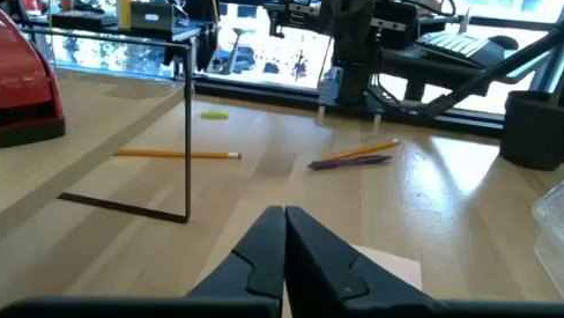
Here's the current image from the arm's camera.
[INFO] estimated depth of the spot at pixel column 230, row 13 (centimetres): 284.7
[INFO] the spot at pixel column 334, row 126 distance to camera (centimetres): 67.4
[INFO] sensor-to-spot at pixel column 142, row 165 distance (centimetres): 47.6
